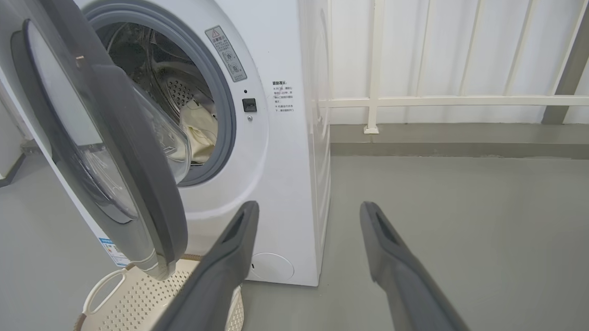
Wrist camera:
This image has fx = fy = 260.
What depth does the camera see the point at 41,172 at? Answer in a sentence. It's roughly 136.7 centimetres from the lens.
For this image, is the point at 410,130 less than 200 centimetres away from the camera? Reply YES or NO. YES.
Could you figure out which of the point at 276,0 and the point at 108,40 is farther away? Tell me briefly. Probably the point at 108,40.
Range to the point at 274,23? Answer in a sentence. It's roughly 32.5 centimetres from the lens.
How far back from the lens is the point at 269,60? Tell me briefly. Depth: 34.9 centimetres.
